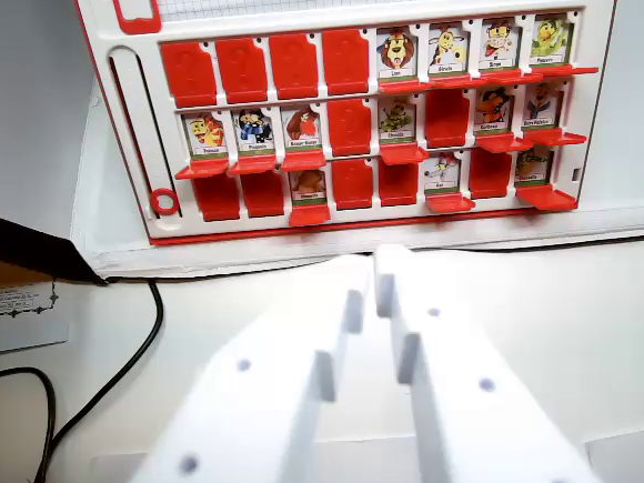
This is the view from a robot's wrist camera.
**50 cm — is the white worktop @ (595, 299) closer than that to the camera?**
yes

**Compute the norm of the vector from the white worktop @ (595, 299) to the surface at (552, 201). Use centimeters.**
about 7.9 cm

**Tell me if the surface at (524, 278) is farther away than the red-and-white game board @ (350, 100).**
yes

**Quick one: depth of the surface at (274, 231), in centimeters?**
about 28.4 cm

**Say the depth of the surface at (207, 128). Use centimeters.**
about 25.1 cm

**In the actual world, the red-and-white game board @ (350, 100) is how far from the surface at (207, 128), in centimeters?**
about 9.6 cm

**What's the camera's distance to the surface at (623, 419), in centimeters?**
about 24.8 cm

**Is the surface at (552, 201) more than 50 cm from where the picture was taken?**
no

